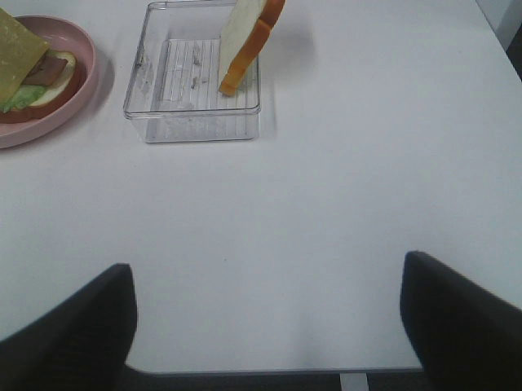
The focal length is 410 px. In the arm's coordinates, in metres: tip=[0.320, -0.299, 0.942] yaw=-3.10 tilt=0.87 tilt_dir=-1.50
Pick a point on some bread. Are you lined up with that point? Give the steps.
Bread: at (253, 19)
Where the gripper would land if lowered straight down: (263, 360)
Error right in the image ≈ -0.008 m
Error up in the image ≈ 0.303 m
Image right, in the arm's axes = (cos(yaw), sin(yaw)) = (cos(-3.10), sin(-3.10)) = (-0.999, -0.042)
Image up, in the arm's axes = (-sin(yaw), cos(yaw)) = (0.042, -0.999)
Move = error right × image right + error up × image up = -0.008 × (-0.999, -0.042) + 0.303 × (0.042, -0.999) = (0.021, -0.302) m
New position = tip + move = (0.320, -0.299) + (0.021, -0.302) = (0.341, -0.601) m
Length of the move = √(0.021² + (-0.302)²) = 0.303 m
Lined up (within 0.02 m)? 0.303 ≥ 0.02, so no
